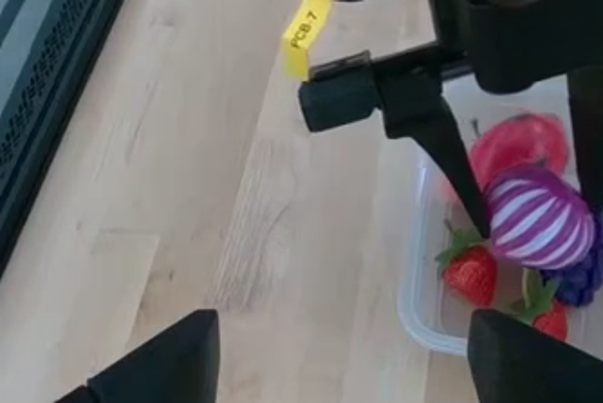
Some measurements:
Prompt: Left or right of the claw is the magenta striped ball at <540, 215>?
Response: Right.

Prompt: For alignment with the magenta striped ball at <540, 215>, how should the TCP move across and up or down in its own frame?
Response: Right: 99 millimetres; down: 24 millimetres.

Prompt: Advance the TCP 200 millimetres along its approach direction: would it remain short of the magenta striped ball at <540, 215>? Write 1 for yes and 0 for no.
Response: 0

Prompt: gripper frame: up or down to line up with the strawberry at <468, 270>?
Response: Down.

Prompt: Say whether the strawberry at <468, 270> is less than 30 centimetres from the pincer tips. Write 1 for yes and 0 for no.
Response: 1

